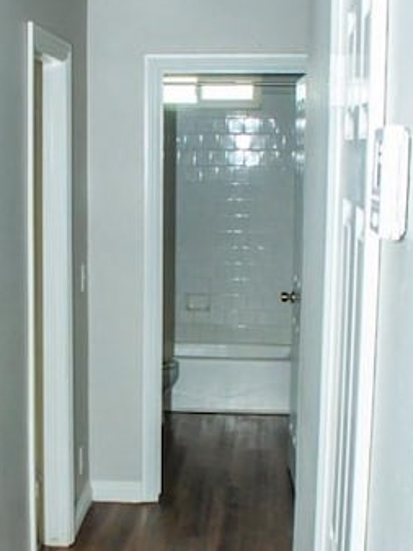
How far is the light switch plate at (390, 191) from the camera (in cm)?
113.6
